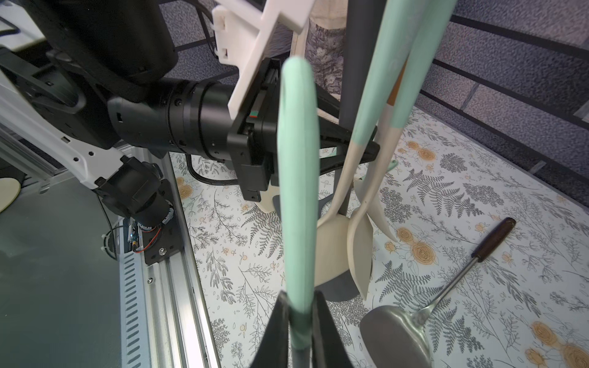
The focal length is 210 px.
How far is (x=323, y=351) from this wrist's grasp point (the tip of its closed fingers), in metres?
0.03

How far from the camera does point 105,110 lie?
17.9 cm

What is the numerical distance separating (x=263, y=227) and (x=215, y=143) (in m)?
0.29

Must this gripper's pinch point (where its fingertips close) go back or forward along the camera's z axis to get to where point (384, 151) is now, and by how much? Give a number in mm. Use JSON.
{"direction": "forward", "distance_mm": 63}

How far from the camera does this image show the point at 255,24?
109 mm

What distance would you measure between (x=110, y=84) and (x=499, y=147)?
2.470 ft

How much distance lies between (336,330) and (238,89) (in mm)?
132

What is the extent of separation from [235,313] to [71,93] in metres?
0.33

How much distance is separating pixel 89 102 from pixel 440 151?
2.111 ft

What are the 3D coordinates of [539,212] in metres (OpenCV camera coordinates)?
(0.488, 0.051, 0.414)

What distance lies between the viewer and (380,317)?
313 millimetres

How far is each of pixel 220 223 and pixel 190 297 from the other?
0.448ft

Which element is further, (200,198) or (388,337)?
(200,198)

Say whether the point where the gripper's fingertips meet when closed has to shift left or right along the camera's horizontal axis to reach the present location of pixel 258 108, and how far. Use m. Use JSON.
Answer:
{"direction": "left", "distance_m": 0.028}

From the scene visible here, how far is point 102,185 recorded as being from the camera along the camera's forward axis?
32.2 cm

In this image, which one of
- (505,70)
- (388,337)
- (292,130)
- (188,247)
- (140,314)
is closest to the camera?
(292,130)

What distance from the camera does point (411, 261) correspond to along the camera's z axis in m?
0.38

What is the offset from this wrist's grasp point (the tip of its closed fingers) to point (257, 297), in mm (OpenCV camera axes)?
(-69, 130, 261)

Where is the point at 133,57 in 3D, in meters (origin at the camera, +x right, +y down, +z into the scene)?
(-0.102, -0.074, 0.127)

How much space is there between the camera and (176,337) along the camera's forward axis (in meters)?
0.33

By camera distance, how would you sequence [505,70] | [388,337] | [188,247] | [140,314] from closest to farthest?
[388,337] → [140,314] → [188,247] → [505,70]

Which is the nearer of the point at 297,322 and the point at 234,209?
the point at 297,322

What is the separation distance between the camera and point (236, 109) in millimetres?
143

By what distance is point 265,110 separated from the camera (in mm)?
146

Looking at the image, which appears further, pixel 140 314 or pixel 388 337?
pixel 140 314

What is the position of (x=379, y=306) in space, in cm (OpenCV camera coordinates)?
(13.5, 18.6, 34.1)

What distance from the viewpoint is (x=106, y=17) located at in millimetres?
112
